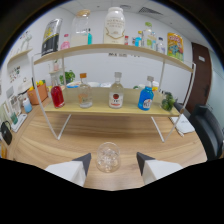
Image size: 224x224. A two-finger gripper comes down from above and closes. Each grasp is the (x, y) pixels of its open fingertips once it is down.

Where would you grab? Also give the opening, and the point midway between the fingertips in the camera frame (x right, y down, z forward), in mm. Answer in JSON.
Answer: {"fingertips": [[93, 158], [123, 159]], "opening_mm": 87, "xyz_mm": [-10, 138, 232]}

